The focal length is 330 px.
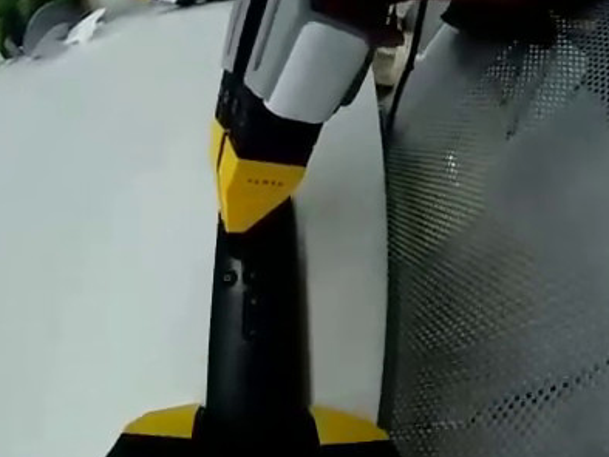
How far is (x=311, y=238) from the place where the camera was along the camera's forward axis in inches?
6.80

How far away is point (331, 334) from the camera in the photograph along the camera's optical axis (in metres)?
0.143

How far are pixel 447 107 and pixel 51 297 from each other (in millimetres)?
245

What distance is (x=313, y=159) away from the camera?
0.210 metres

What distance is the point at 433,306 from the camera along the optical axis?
14.3 cm

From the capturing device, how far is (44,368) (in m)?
0.111

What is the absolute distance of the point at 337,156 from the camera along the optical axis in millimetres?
214

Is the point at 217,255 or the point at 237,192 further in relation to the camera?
the point at 217,255

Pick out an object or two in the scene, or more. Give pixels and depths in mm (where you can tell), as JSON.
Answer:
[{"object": "long black remote", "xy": [254, 328], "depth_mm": 128}, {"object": "grey mesh chair", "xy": [551, 281]}]

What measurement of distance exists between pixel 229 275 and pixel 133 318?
0.172 ft

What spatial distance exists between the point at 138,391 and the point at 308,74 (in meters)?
0.137

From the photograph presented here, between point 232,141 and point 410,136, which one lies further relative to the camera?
point 410,136

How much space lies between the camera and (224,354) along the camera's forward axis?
12.1cm

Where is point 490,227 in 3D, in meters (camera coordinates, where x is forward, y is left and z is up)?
(0.126, -0.081, 0.001)

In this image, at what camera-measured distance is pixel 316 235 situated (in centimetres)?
17.5

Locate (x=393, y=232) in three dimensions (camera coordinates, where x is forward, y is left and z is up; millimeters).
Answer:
(185, -52, -2)

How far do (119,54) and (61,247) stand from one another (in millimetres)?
287

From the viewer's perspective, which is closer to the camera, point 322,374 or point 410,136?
point 322,374
